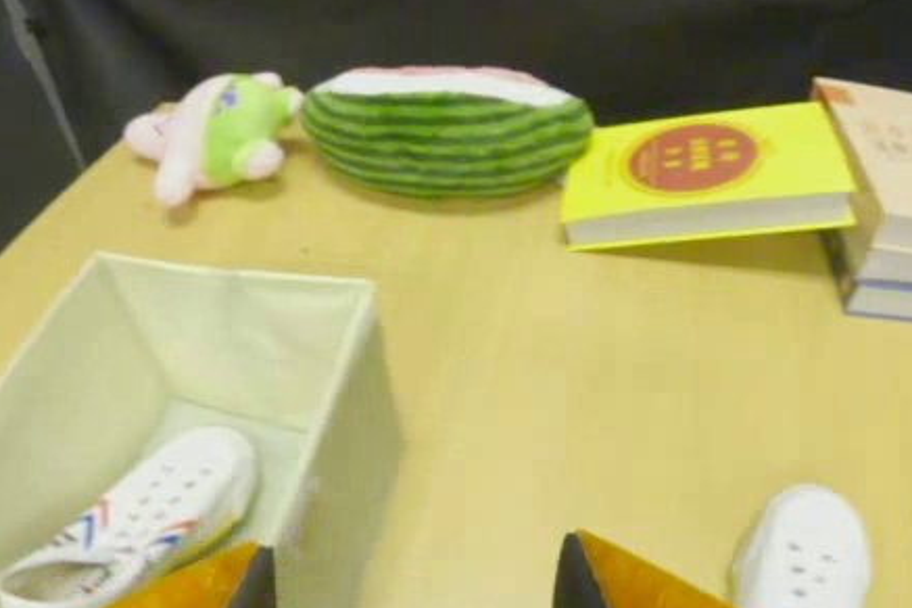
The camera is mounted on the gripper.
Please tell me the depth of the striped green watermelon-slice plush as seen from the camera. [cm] 60.7 cm
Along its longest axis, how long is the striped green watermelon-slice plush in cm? 28.5 cm
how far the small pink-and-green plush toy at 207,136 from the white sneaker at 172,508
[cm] 46.6 cm
